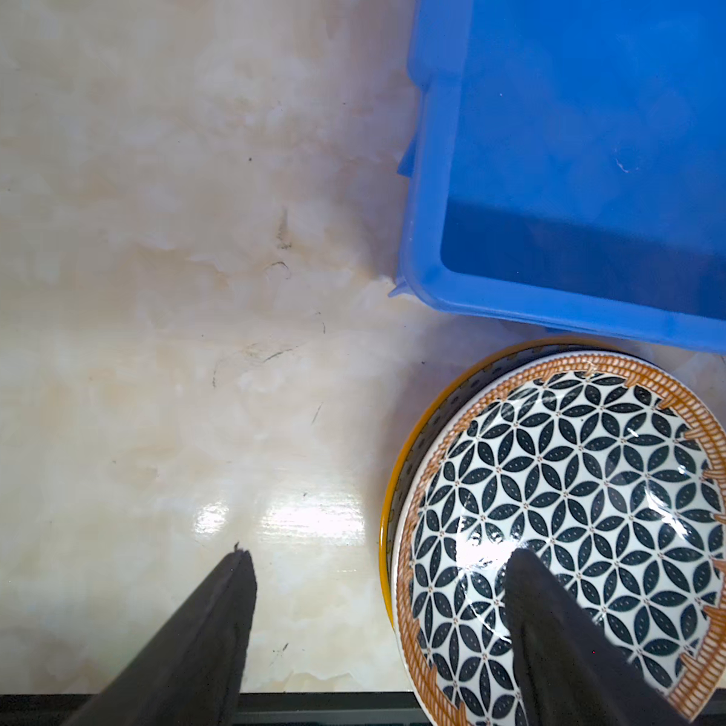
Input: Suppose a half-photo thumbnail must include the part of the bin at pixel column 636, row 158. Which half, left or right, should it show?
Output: right
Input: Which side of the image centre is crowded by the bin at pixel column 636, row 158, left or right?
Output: right
